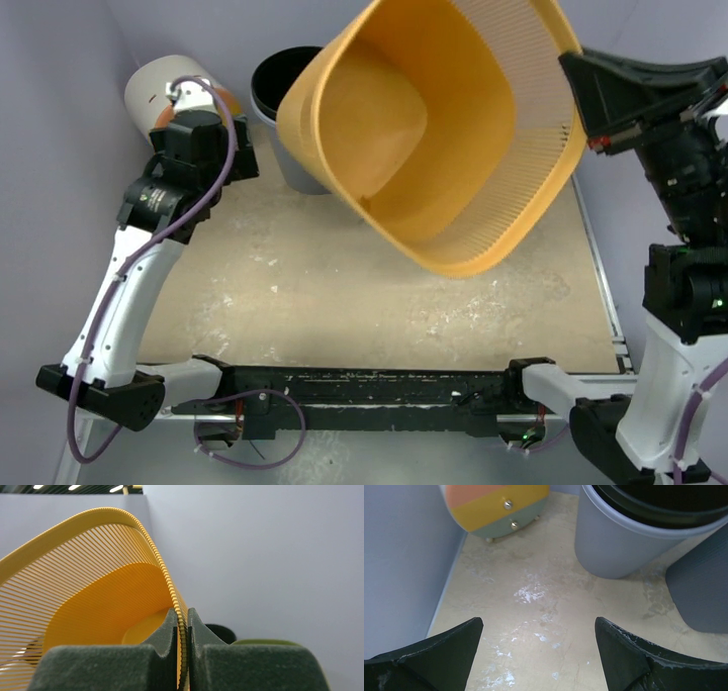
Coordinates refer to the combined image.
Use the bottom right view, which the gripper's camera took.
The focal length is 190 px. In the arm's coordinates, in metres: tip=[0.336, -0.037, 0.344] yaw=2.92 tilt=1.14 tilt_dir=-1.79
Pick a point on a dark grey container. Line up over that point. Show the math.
Dark grey container: pixel (702, 592)
Spot straight below the gripper: (545, 637)
Error right in the picture: about 0.330 m
Error up in the picture: about 0.086 m
Picture right, in the arm's axes = (cos(yaw), sin(yaw)) = (cos(2.92), sin(2.92)) = (-0.976, 0.220)
Picture up, in the arm's axes = (-sin(yaw), cos(yaw)) = (-0.220, -0.976)
Move = error right * picture right + error up * picture up = 0.330 * (-0.976, 0.220) + 0.086 * (-0.220, -0.976) = (-0.341, -0.011) m
Goal = tip + move = (0.336, -0.037) + (-0.341, -0.011) = (-0.005, -0.048) m
Length of the move = sqrt((-0.341)^2 + (-0.011)^2) = 0.341 m
Already lined up (within 0.02 m)? 0.341 >= 0.02, so no
